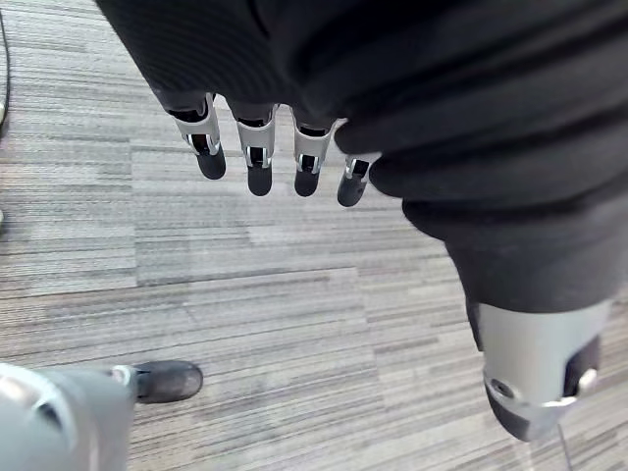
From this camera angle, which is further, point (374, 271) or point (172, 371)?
point (374, 271)

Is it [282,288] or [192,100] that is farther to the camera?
[282,288]

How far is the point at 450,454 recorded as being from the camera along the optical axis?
2.094 feet

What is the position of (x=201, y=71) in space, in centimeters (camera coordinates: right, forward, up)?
(-2.8, 6.9, 4.0)

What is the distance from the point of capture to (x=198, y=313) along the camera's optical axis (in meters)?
0.558

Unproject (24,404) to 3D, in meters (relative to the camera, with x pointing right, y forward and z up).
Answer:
(-0.236, 0.229, -0.127)

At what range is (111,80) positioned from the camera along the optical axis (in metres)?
0.635

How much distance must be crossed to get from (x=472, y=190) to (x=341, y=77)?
0.108 ft

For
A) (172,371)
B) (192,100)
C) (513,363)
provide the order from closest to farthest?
(192,100), (513,363), (172,371)

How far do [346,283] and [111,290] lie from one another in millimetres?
457

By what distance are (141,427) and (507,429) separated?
54.9 cm

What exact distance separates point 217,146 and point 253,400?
52.8 cm

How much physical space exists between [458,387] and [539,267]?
2.464 ft

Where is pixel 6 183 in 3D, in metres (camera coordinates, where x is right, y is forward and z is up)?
(-0.562, 0.517, 0.110)

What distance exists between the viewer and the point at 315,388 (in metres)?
0.589

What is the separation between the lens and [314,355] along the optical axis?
0.607 m

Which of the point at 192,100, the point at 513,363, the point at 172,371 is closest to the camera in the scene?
the point at 192,100

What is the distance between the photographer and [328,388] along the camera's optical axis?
59.7cm

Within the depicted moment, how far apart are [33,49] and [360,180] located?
0.841m

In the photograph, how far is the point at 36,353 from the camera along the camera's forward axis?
461 millimetres

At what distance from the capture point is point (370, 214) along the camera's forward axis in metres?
0.763

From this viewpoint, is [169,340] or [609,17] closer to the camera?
[609,17]

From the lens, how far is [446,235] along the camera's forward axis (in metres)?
0.072
